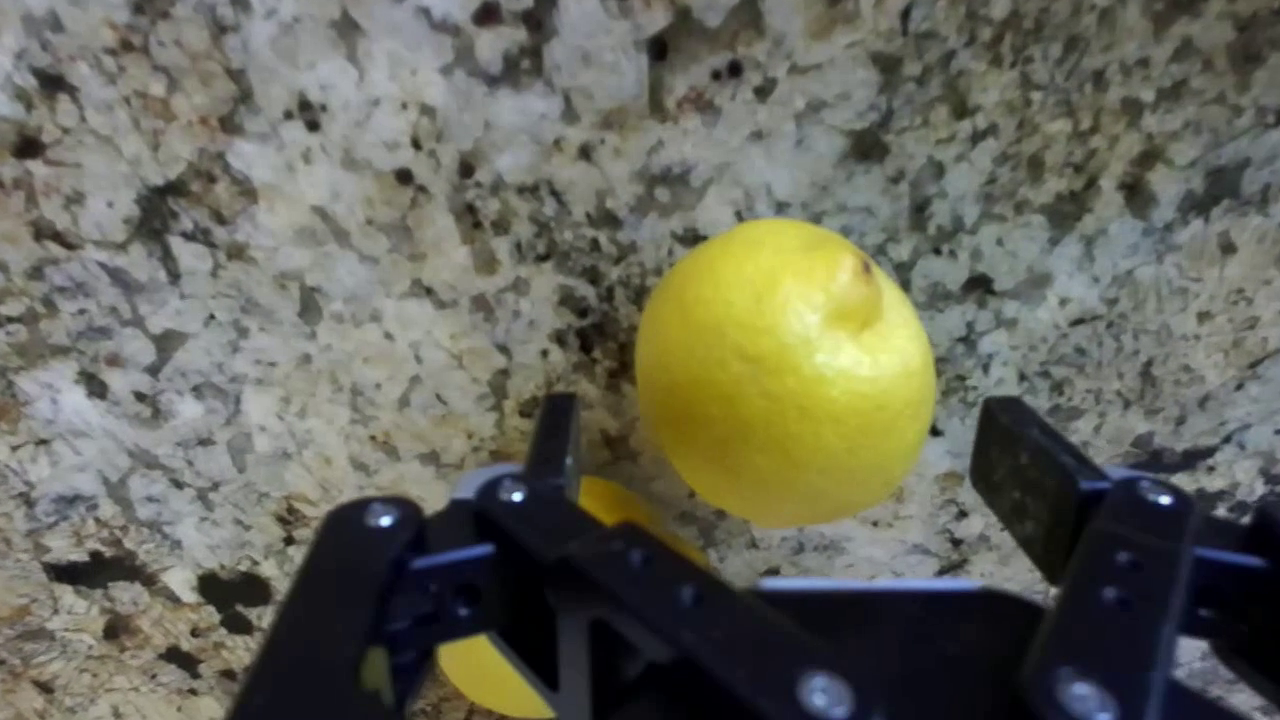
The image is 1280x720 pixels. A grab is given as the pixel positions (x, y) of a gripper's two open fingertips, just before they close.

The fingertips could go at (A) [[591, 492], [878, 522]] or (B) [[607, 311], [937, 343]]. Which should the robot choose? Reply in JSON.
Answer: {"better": "B", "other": "slips"}

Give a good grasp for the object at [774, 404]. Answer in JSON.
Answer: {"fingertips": [[596, 411], [957, 290]]}

